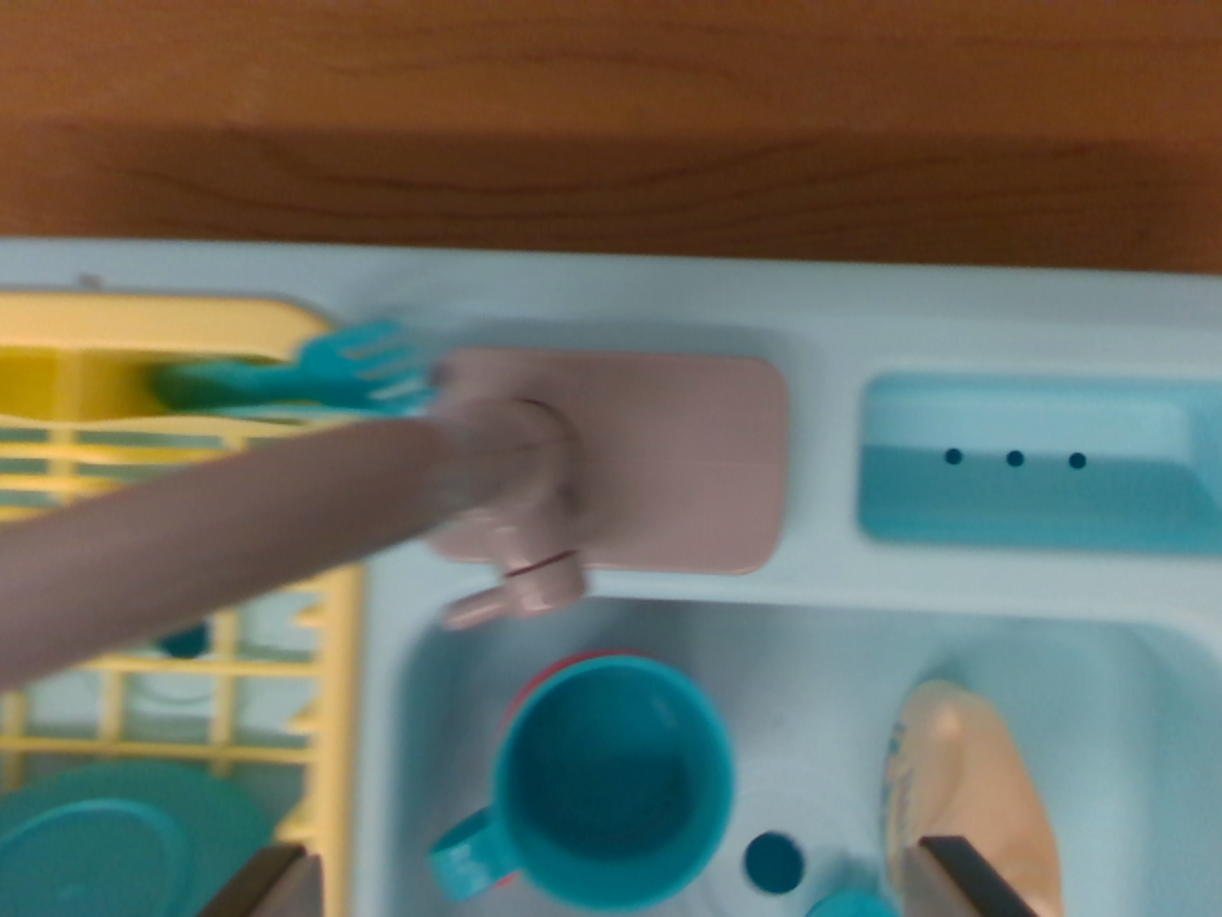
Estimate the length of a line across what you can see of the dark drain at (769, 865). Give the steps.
Physical size ≈ 1.6 cm
Edges: (751, 878), (797, 848)
Apparent size = √((797 − 751)² + (878 − 848)²) = 55 px
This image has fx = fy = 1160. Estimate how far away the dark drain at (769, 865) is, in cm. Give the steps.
Depth = focal length × physical size ÷ apparent size = 1160 × 1.6 ÷ 55 = 33.7 cm
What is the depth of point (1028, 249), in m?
0.368
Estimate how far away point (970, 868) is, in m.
0.131
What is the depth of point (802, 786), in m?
0.341
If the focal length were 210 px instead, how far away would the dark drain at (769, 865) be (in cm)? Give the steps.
Depth = focal length × physical size ÷ apparent size = 210 × 1.6 ÷ 55 = 6.1 cm
